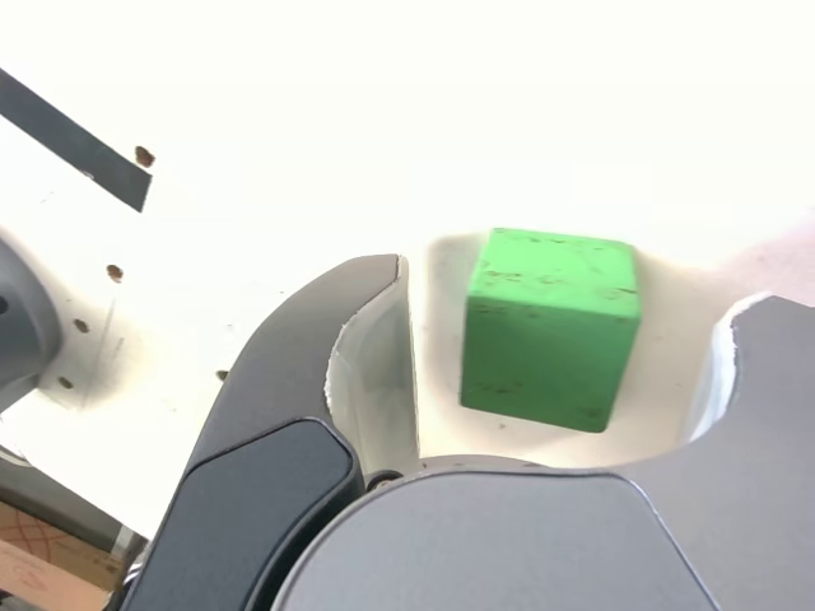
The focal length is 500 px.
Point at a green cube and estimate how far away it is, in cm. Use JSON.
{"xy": [553, 299], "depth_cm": 12.1}
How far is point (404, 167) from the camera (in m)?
0.152
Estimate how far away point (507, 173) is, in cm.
14.3
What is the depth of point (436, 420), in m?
0.208
